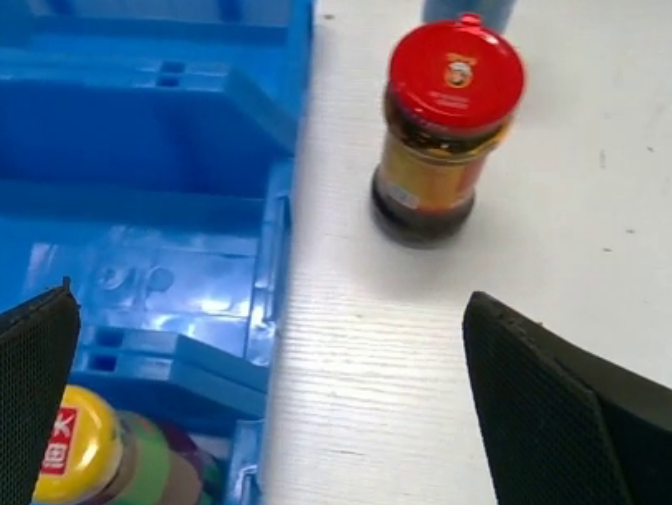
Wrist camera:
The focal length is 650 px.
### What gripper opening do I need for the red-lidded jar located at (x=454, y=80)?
About 2.3 in

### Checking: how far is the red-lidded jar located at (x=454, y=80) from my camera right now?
About 12.1 in

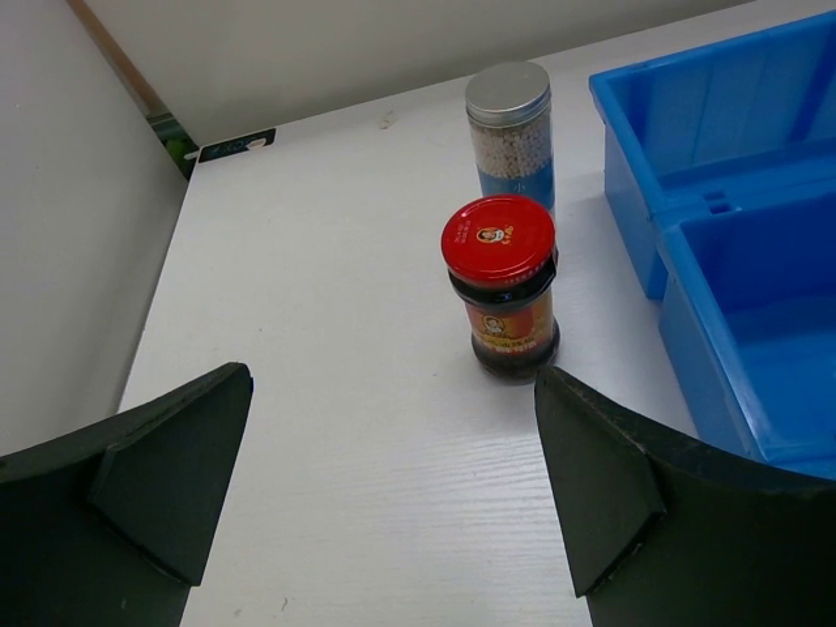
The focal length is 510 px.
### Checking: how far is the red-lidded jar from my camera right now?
About 11.6 in

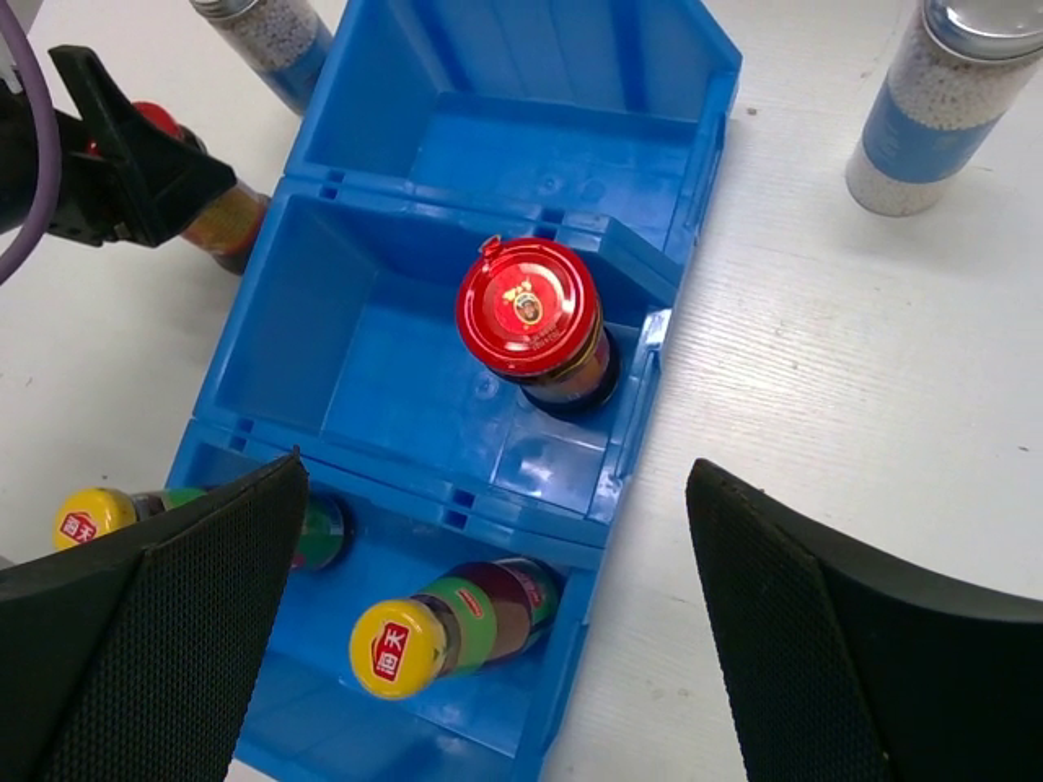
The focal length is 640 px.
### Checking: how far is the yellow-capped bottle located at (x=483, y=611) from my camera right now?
About 10.7 in

